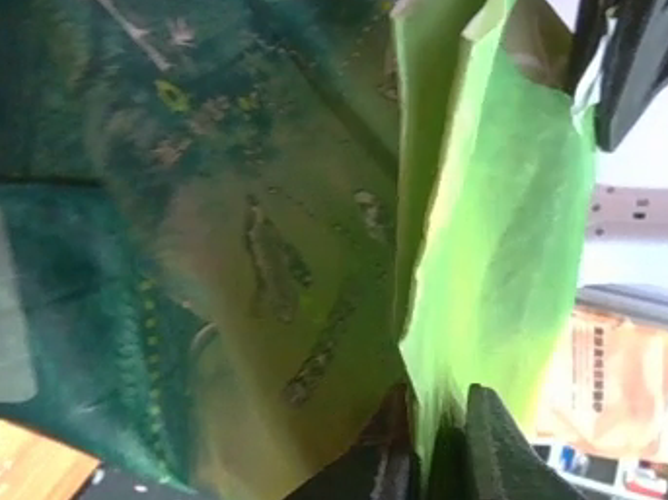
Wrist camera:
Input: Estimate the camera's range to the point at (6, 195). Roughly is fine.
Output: 14 cm.
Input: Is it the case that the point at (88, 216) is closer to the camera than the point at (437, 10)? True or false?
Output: False.
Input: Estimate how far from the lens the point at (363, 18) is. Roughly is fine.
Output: 15 cm.
